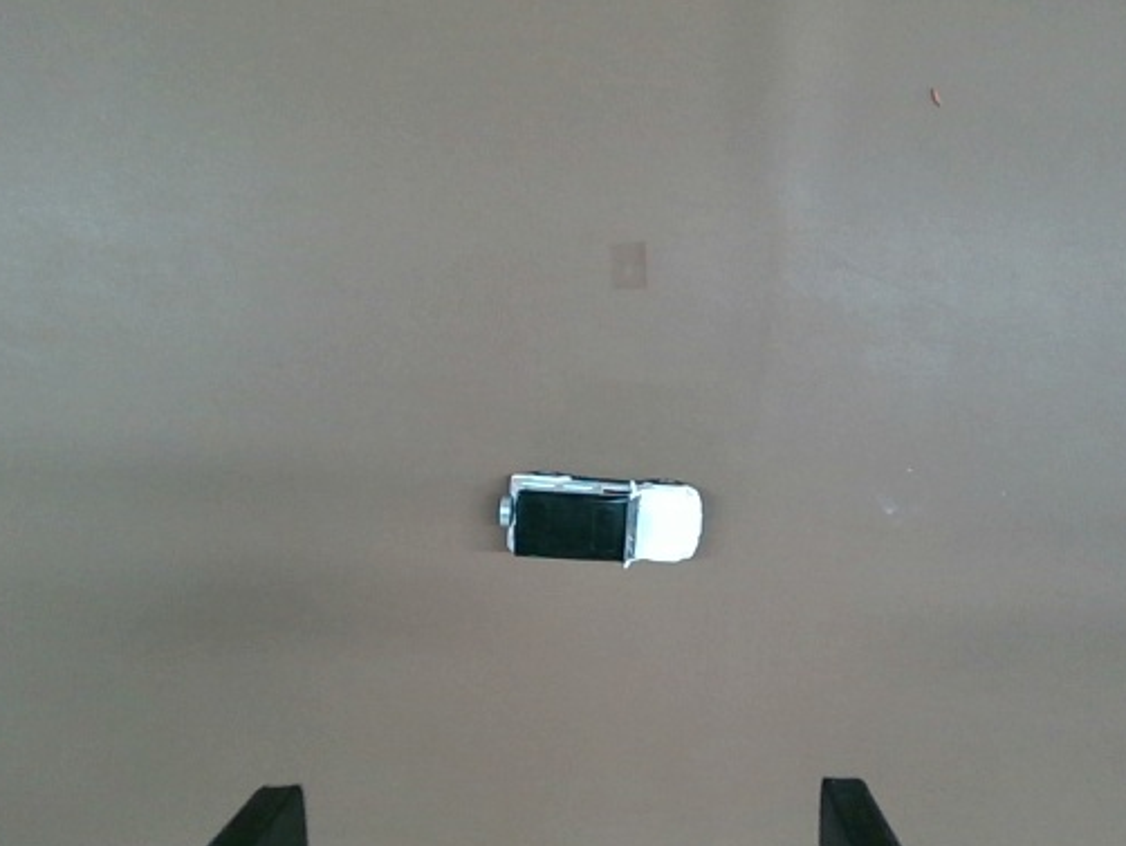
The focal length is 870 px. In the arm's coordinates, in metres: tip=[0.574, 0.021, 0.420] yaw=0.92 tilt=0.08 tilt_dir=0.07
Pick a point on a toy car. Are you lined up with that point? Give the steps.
Toy car: pixel (575, 517)
Where the gripper would land: (577, 470)
Offset right in the picture ~ -0.002 m
Offset up in the picture ~ -0.024 m
Picture right, in the arm's axes = (cos(yaw), sin(yaw)) = (cos(0.92), sin(0.92)) = (0.606, 0.796)
Picture up, in the arm's axes = (-sin(yaw), cos(yaw)) = (-0.796, 0.606)
Move = offset right * picture right + offset up * picture up = -0.002 * (0.606, 0.796) + (-0.024) * (-0.796, 0.606) = (0.018, -0.016) m
Goal = tip + move = (0.574, 0.021) + (0.018, -0.016) = (0.592, 0.005) m
Distance to move = sqrt(0.018**2 + (-0.016)**2) = 0.024 m
Lined up (within 0.02 m)? 0.024 >= 0.02, so no
